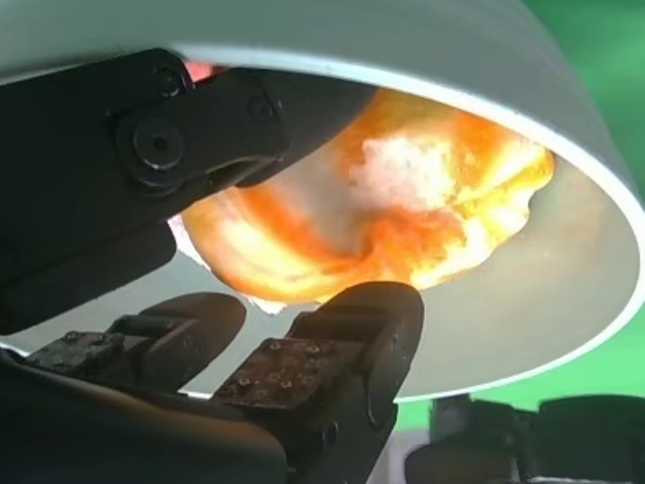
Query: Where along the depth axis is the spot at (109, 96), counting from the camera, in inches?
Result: Estimated at 3.0in.
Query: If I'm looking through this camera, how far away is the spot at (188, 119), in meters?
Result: That's 0.081m.
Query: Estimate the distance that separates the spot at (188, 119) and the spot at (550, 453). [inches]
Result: I get 7.5in.
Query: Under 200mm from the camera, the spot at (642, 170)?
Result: nope
